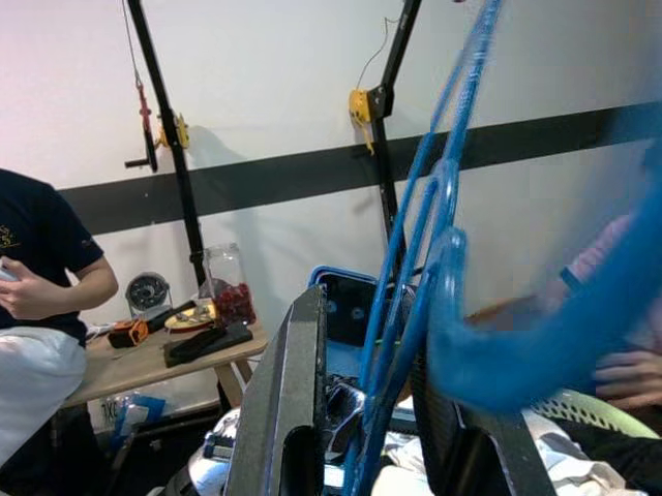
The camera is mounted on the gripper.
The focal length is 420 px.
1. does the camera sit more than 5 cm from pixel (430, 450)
Yep.
